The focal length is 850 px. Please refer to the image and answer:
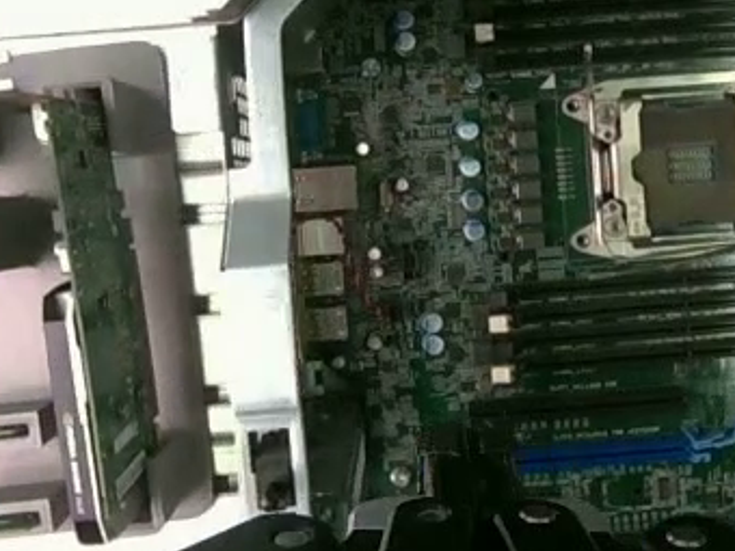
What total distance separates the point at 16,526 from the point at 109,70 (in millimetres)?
193

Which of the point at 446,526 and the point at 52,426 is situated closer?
the point at 446,526

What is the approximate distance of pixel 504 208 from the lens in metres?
0.352

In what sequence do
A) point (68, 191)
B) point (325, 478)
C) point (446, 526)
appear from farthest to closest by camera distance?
point (68, 191) > point (325, 478) > point (446, 526)

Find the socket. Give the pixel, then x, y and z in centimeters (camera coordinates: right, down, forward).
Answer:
(686, 163), at (13.3, -4.7, 34.4)

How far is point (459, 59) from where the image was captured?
0.346 metres

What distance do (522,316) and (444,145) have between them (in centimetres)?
7.8

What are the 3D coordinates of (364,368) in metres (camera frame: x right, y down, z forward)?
(-0.001, 0.038, 0.362)

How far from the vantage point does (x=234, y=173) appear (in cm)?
22.0

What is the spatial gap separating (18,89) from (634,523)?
0.956 feet

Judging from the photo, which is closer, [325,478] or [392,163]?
[325,478]

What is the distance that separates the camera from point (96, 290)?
1.026 ft

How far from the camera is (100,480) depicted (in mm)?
307

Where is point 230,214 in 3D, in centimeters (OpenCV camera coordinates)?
(-3.5, -1.6, 21.7)

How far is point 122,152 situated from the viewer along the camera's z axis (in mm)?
343

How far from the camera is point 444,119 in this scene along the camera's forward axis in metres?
0.349

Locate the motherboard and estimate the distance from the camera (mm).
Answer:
(439, 208), 353 mm

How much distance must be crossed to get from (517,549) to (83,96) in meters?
0.273

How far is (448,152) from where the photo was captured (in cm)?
35.1
